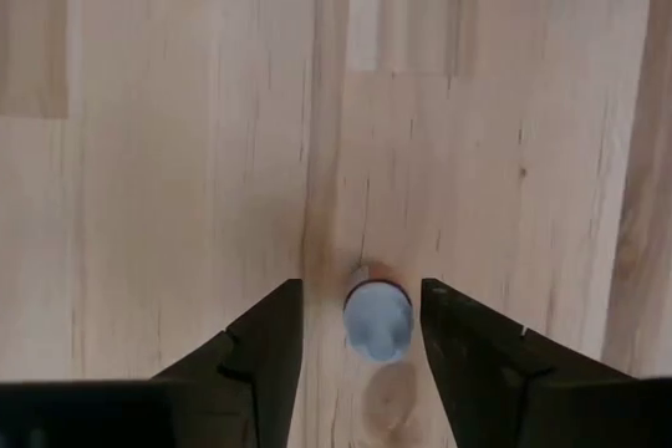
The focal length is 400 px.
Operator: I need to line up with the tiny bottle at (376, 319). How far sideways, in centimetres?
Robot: right by 0.1cm
